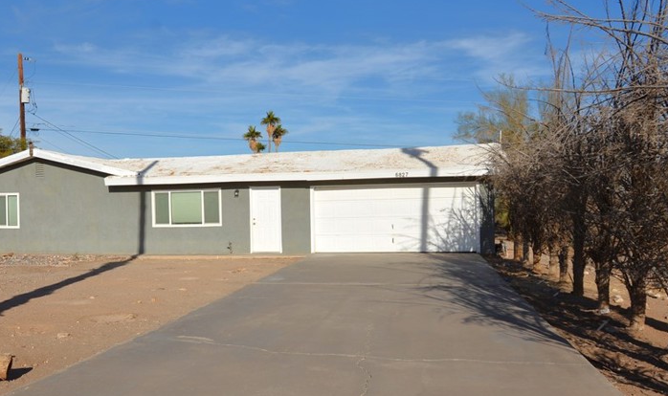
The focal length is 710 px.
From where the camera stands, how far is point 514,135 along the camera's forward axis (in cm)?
1881

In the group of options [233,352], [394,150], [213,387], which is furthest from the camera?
[394,150]

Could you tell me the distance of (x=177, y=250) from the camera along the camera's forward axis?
22.1m

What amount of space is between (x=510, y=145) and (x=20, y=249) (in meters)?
16.2

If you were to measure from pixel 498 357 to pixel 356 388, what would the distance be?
2.08 m

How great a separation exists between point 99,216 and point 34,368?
15601mm

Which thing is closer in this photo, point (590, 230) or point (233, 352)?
point (233, 352)

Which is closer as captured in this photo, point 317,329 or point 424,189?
point 317,329

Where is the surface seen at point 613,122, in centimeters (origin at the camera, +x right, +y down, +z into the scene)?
(350, -94, 903)

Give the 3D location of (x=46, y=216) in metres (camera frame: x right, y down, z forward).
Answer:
(-9.44, 0.61, 23.02)

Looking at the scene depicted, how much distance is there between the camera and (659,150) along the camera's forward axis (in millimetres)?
8143

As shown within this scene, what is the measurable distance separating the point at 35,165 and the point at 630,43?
20.5 meters

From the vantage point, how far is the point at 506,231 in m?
27.5

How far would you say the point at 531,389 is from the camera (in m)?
6.80

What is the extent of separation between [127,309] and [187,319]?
1.68 meters

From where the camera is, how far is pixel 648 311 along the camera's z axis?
13367 mm

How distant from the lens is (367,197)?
21.2m

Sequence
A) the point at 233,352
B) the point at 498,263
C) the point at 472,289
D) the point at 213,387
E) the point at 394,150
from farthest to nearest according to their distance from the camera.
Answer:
the point at 394,150
the point at 498,263
the point at 472,289
the point at 233,352
the point at 213,387

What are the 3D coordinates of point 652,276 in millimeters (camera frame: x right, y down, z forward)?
(4027, 997, 9228)

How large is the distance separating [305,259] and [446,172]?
4.72 metres

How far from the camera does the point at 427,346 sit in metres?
8.63

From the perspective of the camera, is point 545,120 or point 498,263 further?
point 498,263

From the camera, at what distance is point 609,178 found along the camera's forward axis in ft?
31.6
